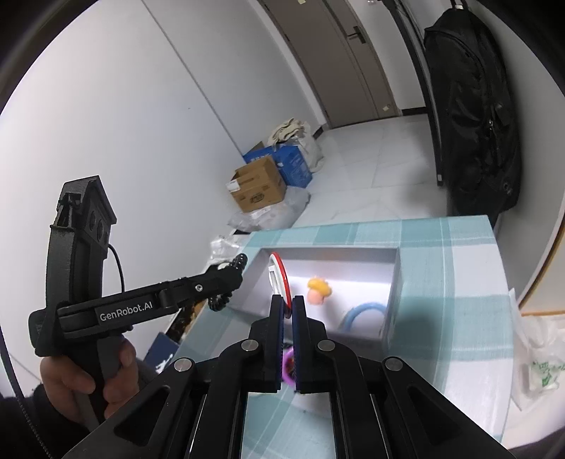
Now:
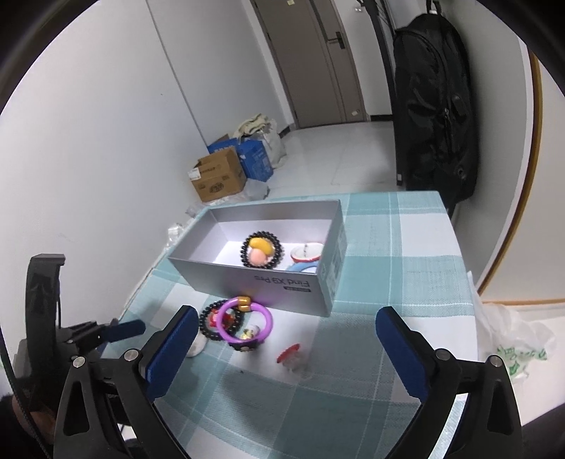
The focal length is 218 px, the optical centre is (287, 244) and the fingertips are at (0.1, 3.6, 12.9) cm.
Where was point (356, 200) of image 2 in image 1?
[408, 229]
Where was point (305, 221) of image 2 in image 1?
[364, 264]
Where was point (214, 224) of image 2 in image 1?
[268, 262]
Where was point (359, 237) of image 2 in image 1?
[414, 274]
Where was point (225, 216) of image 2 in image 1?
[278, 254]
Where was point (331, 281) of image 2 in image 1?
[390, 332]
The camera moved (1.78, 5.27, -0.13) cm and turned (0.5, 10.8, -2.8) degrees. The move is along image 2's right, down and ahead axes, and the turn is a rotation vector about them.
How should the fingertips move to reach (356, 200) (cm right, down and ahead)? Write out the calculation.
Match in image 1: (408, 229)
Lens distortion: large, but it mostly cancels out here
Corrected for the turn = (408, 229) rotated by (-0.5, -10.8, 2.8) degrees = (359, 237)
Disparity in y = 237 − 200 = 37 px
Pixels from centre = 237 − 244 = -7 px
Depth = (focal length × move down − pixels from centre × move ahead) / disparity = (218 × 5.27 − (-7) × (-0.13)) / 37 = (1148.86 − 0.91) / 37 = 1147.95 / 37 = 31.0 cm
Right of the camera ≈ 10.2 cm
Down from the camera ≈ -6.7 cm
Offset = (right, down, depth) − fingertips = (10.2, -6.7, 31.0) − (0.1, 3.6, 12.9) = (10.1, -10.3, 18.1) cm
If I closed now, would that point be between the fingertips? no
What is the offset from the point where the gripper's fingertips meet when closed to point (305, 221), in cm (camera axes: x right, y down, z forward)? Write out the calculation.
Match in image 1: (364, 264)
Lens distortion: small
Corrected for the turn = (364, 264) rotated by (-0.5, -10.8, 2.8) degrees = (319, 268)
Disparity in y = 268 − 221 = 47 px
Pixels from centre = 268 − 244 = 24 px
Depth = (focal length × move down − pixels from centre × move ahead) / disparity = (218 × 5.27 − 24 × (-0.13)) / 47 = (1148.86 − (-3.12)) / 47 = 1151.98 / 47 = 24.5 cm
Right of the camera = (x − centre x) × depth / focal length = (305 − 287) × 24.5 / 218 = 2.0 cm
Down from the camera = (y − centre y) × depth / focal length = (221 − 244) × 24.5 / 218 = -2.6 cm
Offset = (right, down, depth) − fingertips = (2.0, -2.6, 24.5) − (0.1, 3.6, 12.9) = (1.9, -6.2, 11.6) cm
If I closed now, would that point be between the fingertips? no
